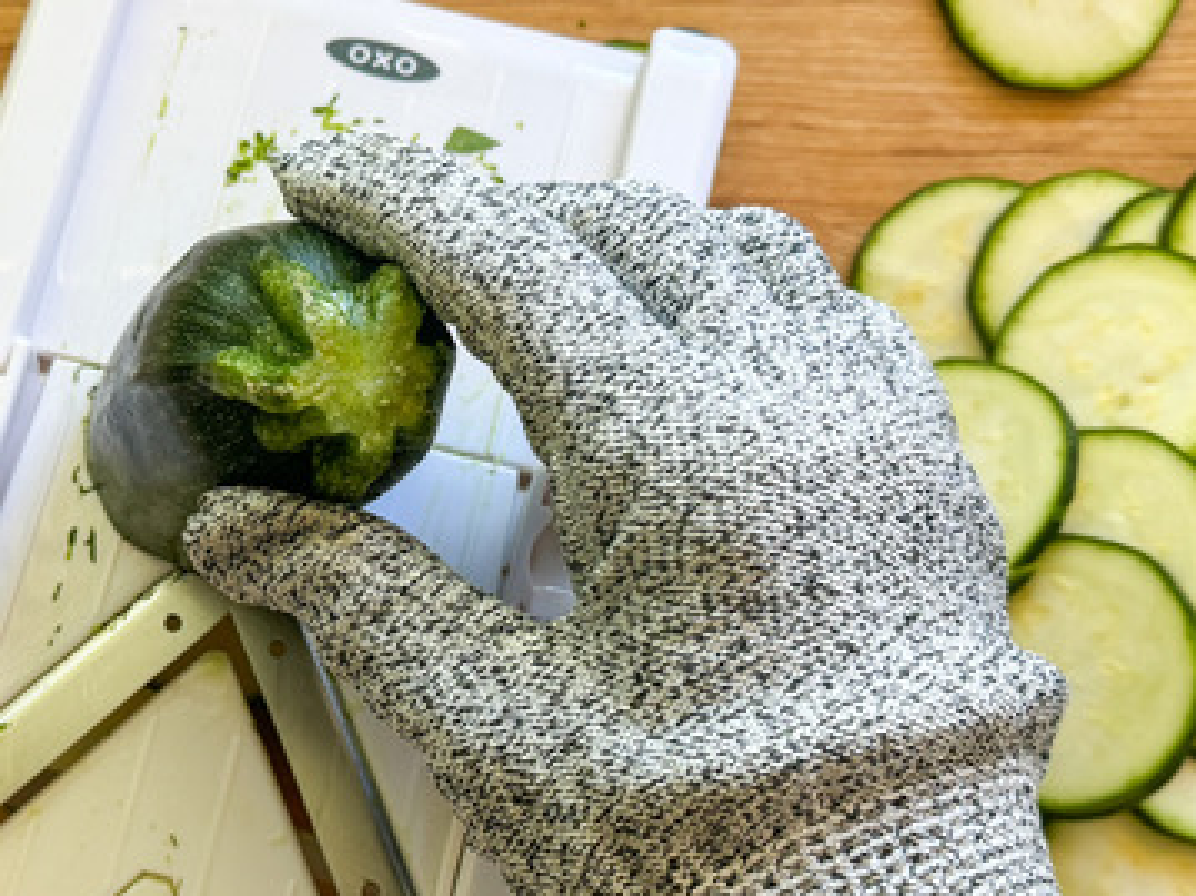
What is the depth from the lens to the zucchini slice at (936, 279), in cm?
47.6
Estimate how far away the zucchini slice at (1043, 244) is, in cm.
47.0
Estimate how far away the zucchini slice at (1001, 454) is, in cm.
43.8
